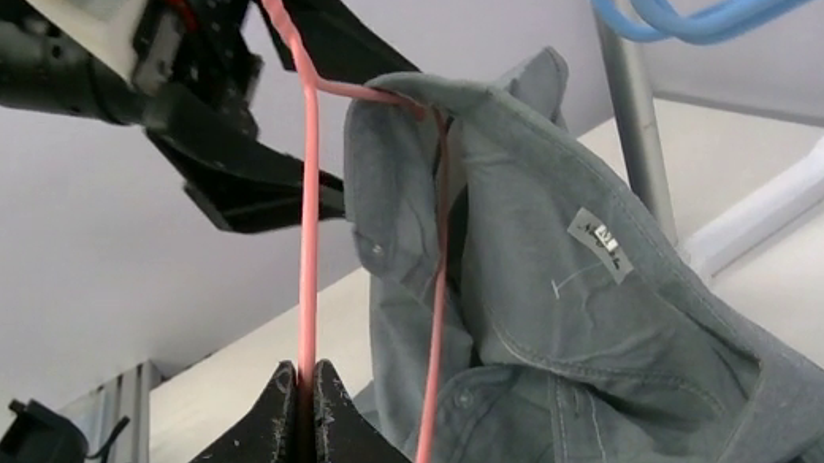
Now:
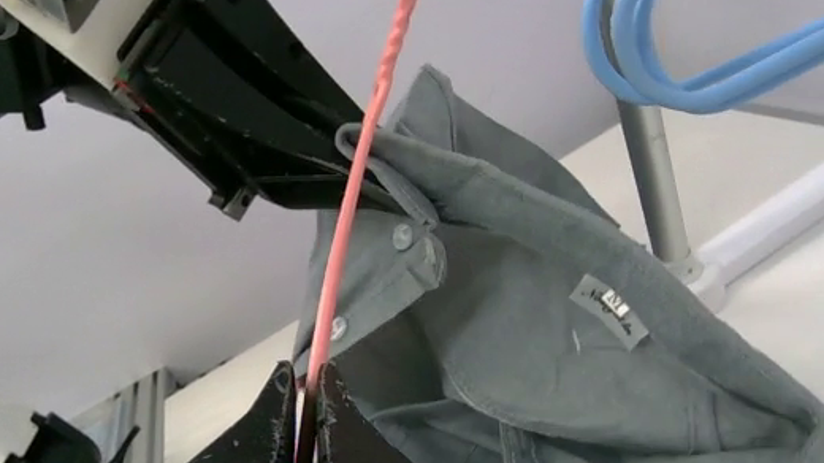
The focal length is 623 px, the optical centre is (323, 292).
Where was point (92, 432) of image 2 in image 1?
[77, 422]
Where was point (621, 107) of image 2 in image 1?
[615, 94]
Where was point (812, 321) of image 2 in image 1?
[800, 307]
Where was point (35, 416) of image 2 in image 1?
[14, 403]
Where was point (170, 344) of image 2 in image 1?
[155, 337]
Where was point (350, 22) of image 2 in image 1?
hidden
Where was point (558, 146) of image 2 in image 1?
hidden
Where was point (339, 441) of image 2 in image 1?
on the gripper
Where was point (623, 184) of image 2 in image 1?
hidden
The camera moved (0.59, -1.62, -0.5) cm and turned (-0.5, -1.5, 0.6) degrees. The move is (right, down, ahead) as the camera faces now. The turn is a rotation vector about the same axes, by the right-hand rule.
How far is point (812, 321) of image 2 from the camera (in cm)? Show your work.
In image 1: (800, 307)
Lens distortion: too large to triangulate
Estimated depth ≈ 40.3 cm
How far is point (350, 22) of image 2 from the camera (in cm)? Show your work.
In image 1: hidden, so can't triangulate
Estimated depth ≈ 69.3 cm
